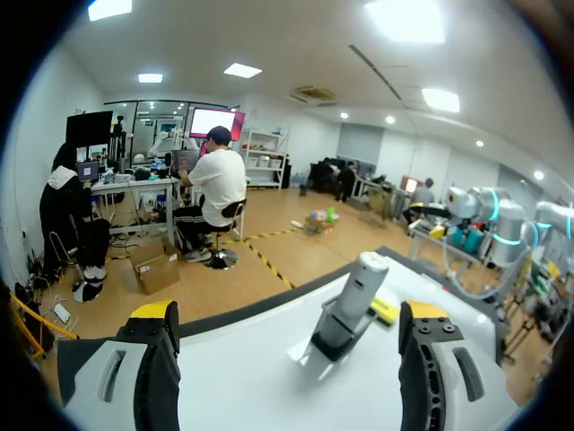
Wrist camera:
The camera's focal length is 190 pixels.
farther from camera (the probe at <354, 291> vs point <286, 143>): Point <286, 143>.
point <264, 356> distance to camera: 0.3 m.
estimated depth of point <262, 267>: 1.8 m.
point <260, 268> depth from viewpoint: 1.8 m.
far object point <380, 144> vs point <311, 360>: Point <380, 144>.
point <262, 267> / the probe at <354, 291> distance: 1.7 m.
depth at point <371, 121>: 4.4 m.
